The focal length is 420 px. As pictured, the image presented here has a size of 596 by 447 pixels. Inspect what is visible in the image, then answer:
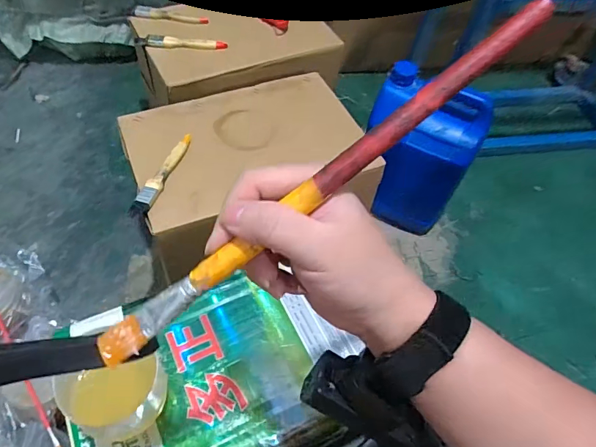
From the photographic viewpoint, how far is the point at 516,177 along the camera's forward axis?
92.4cm

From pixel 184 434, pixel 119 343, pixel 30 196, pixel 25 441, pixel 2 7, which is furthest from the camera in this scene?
pixel 2 7

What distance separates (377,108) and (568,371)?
58.9 centimetres

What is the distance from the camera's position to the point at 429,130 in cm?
69.9

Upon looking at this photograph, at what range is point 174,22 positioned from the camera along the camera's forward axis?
2.630 ft

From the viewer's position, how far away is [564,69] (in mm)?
1126

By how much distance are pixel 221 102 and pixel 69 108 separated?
20.43 inches

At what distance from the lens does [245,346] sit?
18.54 inches

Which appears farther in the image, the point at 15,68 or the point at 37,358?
the point at 15,68

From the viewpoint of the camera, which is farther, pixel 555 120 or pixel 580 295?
pixel 555 120

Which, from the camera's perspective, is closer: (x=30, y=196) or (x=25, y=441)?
(x=25, y=441)

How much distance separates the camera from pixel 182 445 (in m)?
0.408

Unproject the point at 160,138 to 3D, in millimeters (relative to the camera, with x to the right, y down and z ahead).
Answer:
(-209, -129, 634)

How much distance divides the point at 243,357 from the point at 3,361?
11.17 inches

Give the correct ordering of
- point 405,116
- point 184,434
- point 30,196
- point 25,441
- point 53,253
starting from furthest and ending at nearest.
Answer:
point 30,196 > point 53,253 > point 25,441 > point 184,434 > point 405,116

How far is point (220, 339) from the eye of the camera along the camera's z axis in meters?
0.471

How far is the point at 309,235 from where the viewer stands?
0.203 m

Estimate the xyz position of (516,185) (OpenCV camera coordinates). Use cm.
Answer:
(46.2, -8.0, 92.5)

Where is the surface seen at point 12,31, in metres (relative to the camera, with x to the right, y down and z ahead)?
(-0.729, -0.489, 1.058)

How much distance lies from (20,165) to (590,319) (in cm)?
126.2

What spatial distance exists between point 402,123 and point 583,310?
2.938 feet

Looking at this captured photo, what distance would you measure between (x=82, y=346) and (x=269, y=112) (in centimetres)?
52.2

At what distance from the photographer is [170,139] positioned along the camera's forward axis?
633 millimetres
